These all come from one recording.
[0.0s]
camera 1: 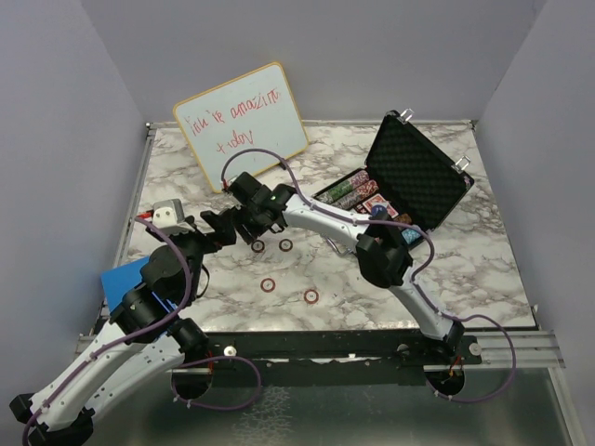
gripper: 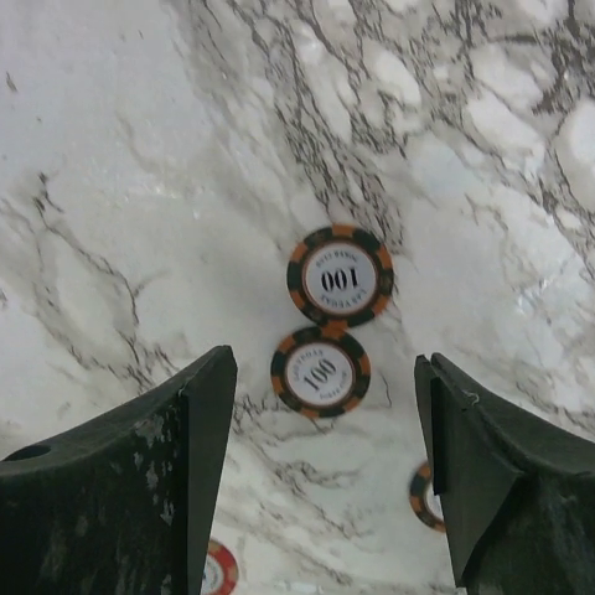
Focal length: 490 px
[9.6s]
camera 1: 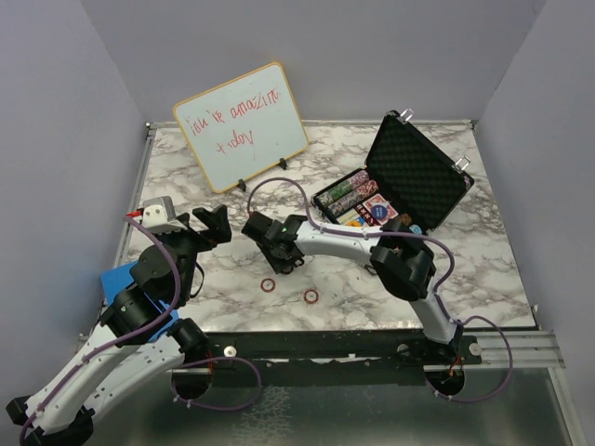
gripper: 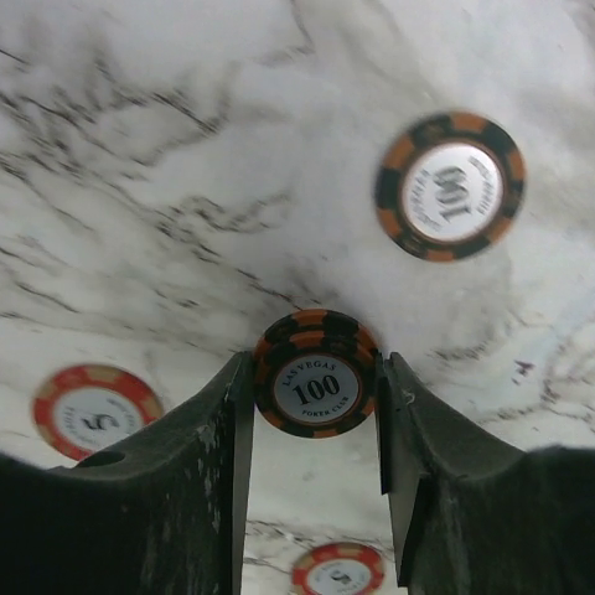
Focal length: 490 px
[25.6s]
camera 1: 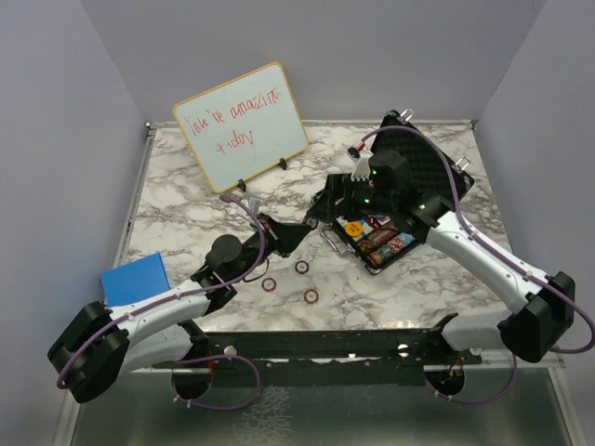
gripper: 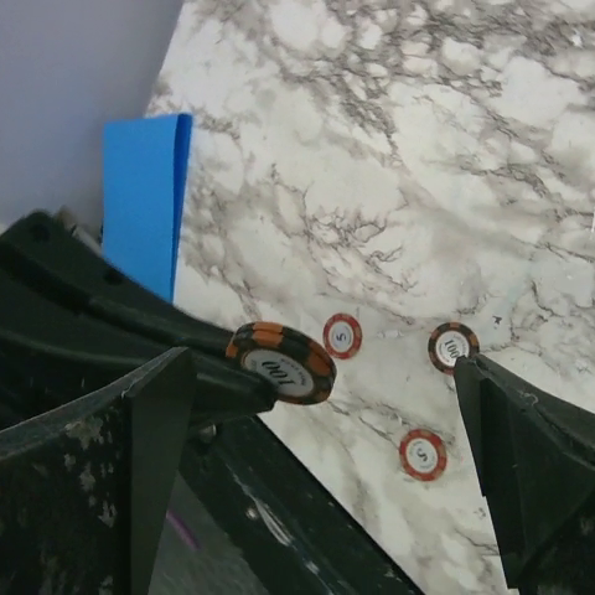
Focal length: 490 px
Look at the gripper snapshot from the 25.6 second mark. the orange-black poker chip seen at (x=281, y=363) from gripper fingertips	0.9 inches.
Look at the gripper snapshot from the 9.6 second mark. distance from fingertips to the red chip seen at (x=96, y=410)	3.0 inches.
